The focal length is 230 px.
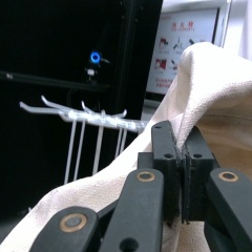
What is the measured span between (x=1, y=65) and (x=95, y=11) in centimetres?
72.9

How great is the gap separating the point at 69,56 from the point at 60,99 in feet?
0.954

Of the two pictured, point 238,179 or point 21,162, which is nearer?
point 238,179

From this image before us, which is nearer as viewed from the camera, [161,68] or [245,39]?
[245,39]

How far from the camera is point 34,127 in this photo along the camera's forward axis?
1.488 m

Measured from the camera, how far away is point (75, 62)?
159.7cm

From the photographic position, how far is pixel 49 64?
1.472 metres

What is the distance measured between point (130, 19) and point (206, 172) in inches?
73.03

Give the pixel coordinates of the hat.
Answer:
(247,117)

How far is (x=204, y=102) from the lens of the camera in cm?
9.2

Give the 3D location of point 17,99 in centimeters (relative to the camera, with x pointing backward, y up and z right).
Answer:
(-137.8, 15.3, -61.2)

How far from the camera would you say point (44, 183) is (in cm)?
163.2

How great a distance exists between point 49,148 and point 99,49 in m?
0.791

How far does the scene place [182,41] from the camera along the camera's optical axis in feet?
5.639

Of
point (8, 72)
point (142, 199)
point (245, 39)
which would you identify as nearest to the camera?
point (142, 199)

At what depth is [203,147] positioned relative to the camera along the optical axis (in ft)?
0.275

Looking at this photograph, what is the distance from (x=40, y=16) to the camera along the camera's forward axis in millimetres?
1368

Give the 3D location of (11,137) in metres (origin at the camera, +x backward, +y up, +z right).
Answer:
(-1.405, -0.070, -0.658)
